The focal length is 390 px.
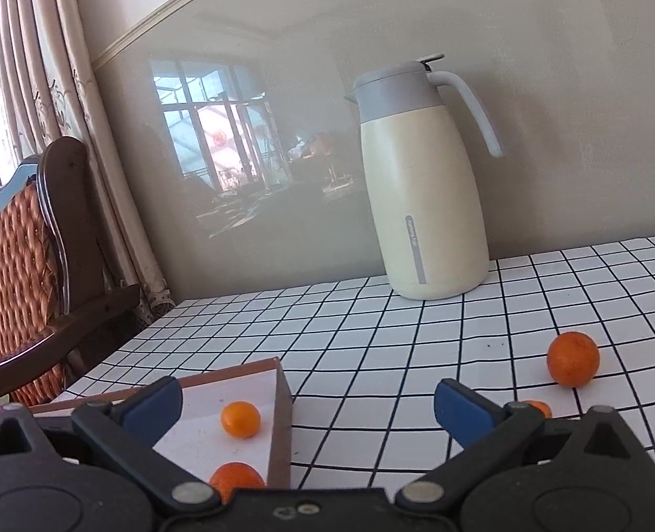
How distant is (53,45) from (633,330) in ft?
3.49

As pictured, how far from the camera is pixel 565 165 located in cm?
45.6

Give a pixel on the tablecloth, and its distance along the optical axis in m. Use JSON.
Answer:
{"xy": [423, 352], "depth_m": 0.353}

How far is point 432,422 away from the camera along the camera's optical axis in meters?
0.26

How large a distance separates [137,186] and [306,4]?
48.2 centimetres

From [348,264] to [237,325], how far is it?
0.652ft

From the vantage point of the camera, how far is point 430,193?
1.344ft

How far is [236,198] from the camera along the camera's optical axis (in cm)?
65.4

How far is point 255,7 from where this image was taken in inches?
20.54

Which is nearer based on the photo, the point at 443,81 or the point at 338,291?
the point at 443,81

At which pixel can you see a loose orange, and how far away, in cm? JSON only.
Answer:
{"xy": [573, 358], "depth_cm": 22.8}

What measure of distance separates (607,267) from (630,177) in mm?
160

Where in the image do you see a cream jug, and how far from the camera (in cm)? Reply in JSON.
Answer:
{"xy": [423, 184], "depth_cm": 40.8}

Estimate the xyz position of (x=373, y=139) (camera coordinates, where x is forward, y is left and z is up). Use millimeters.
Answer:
(423, -52, 142)

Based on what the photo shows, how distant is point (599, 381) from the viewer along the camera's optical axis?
0.760 ft

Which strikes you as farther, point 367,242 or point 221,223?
point 221,223

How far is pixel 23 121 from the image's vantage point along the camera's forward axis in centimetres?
66.9

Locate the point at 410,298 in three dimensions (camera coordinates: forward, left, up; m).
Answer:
(0.463, -0.100, -0.038)

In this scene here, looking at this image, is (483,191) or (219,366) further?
(483,191)

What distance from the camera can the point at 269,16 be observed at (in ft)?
1.71
